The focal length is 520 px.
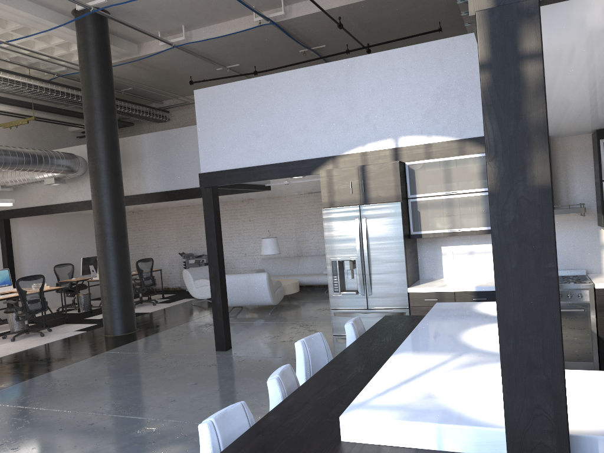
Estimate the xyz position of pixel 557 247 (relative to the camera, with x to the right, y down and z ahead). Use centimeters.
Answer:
(262, 13, 537)

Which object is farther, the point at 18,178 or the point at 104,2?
the point at 18,178

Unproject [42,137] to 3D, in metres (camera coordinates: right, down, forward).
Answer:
(-6.39, -2.40, 12.86)

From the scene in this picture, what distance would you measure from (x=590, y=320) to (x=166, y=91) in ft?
33.1

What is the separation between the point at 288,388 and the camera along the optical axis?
2549 mm

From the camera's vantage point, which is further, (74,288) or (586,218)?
(74,288)

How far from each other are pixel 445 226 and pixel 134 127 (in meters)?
11.5

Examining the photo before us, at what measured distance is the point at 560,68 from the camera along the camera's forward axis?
2.48 meters

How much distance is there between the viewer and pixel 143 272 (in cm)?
1177

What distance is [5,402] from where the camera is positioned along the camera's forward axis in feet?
18.1

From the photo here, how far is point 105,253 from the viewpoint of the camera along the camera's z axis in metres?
8.69

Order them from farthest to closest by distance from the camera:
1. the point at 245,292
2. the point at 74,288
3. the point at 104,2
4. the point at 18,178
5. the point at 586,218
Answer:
1. the point at 74,288
2. the point at 18,178
3. the point at 245,292
4. the point at 104,2
5. the point at 586,218

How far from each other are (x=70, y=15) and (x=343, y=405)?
8921 millimetres

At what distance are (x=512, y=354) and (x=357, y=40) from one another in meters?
9.17

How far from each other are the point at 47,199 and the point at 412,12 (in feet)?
26.4

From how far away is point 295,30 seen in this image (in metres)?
9.77

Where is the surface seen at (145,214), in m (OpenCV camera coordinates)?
(-4.38, -0.55, 14.68)

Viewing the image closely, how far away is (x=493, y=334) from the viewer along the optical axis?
2.86 metres

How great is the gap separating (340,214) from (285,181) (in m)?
2.91

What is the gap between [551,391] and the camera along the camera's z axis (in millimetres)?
1392

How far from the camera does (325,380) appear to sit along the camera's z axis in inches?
102

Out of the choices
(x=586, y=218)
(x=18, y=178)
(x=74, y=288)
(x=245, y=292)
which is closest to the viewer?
(x=586, y=218)

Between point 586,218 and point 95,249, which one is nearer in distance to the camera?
point 586,218
